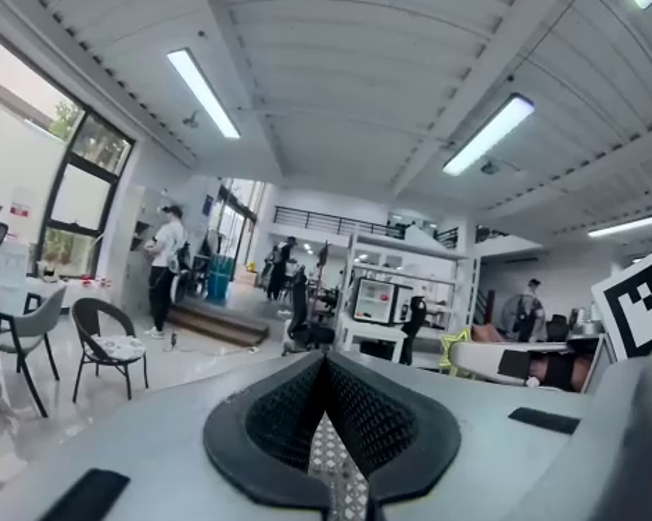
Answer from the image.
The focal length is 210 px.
<question>How far off is the point at (285, 56) from whoever took this picture?
(a) 1.96 meters (b) 1.25 meters (c) 3.09 meters</question>
<answer>(b) 1.25 meters</answer>
<question>How much distance lies between the point at (285, 56) and the point at (147, 306), point to point?
(a) 4.99 meters (b) 3.50 meters</question>
<answer>(b) 3.50 meters</answer>
<question>What's the spatial distance between the point at (146, 304) and the point at (423, 82)?
(a) 2.80 meters (b) 4.17 meters (c) 1.89 meters (d) 6.20 meters</question>
<answer>(b) 4.17 meters</answer>
